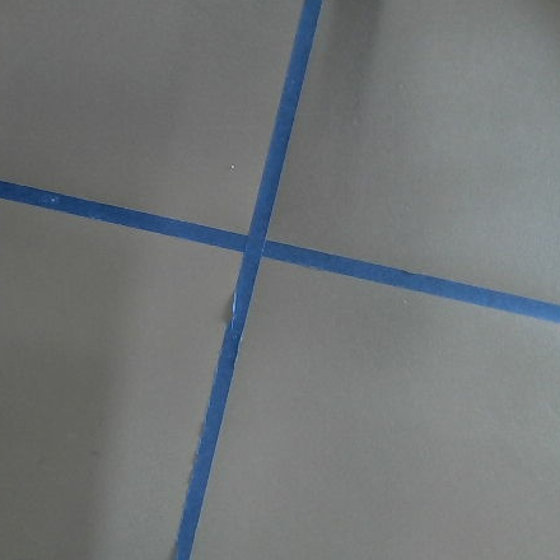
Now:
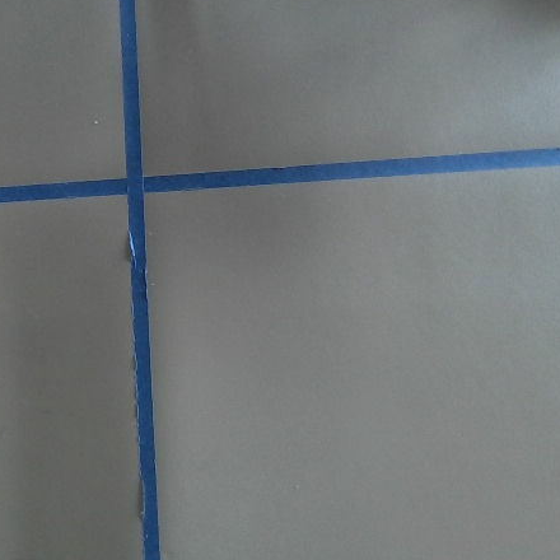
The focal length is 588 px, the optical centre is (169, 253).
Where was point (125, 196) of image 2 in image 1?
[240, 254]
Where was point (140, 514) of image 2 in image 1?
out of view
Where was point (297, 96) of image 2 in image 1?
[449, 203]
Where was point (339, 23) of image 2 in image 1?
[514, 141]
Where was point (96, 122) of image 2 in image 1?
[231, 166]
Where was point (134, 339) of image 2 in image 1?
[208, 404]
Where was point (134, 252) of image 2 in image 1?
[234, 315]
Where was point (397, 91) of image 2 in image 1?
[549, 229]
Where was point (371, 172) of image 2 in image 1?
[497, 303]
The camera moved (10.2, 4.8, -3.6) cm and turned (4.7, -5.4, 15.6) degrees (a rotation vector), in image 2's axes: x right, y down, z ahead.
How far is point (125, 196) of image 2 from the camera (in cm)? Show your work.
Match in image 1: (240, 254)
Lens distortion: small
Without the rotation = (240, 254) rotated by (-4.7, 5.4, -15.6) degrees = (301, 275)
Shift in x = 301 - 125 = 176 px
Pixels from centre = 301 - 169 = 132 px
Depth = (focal length * move right - pixels from centre * move ahead) / shift = (588 * 10.2 - 132 * (-3.6)) / 176 = (5997.6 - (-475.2)) / 176 = 6472.8 / 176 = 36.8 cm
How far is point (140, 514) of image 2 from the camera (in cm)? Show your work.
Match in image 1: out of view, so can't triangulate
Estimated depth ≈ 36.0 cm
